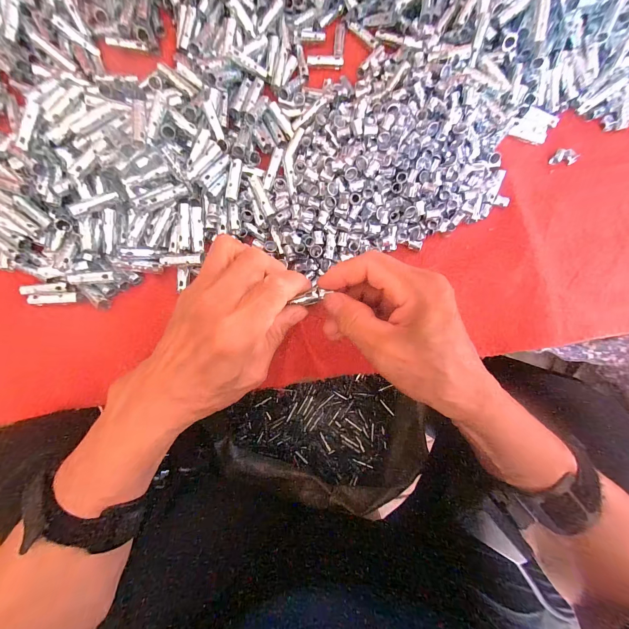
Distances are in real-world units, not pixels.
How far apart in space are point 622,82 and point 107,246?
52.5 cm

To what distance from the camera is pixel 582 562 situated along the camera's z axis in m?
0.203

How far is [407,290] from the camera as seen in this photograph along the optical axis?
17.8 centimetres

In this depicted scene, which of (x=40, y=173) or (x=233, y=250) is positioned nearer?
(x=233, y=250)

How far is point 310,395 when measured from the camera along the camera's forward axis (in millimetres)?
551

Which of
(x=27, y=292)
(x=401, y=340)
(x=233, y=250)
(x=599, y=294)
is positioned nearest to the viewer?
(x=401, y=340)

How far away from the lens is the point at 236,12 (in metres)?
0.282

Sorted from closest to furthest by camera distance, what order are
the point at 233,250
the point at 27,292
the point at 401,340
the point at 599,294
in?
1. the point at 401,340
2. the point at 233,250
3. the point at 27,292
4. the point at 599,294

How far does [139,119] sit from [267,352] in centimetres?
22.1

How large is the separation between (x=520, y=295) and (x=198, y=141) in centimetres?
32.9

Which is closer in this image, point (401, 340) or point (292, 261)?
point (401, 340)

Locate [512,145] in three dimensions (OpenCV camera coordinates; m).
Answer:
(0.206, -0.176, 0.305)

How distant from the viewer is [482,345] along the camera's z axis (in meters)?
0.277

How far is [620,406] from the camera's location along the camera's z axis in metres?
0.502

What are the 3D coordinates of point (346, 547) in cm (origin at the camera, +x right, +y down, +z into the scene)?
(4.4, 32.6, 40.9)

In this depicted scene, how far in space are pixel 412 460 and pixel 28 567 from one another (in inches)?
16.33

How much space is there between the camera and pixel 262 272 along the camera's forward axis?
197 millimetres

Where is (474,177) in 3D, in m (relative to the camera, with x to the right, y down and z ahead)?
(0.151, -0.129, 0.277)

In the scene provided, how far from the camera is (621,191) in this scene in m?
0.303

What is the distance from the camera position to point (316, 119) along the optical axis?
0.908 feet

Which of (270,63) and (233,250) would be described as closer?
(233,250)

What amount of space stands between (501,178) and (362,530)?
474mm

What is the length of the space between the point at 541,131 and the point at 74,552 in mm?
536
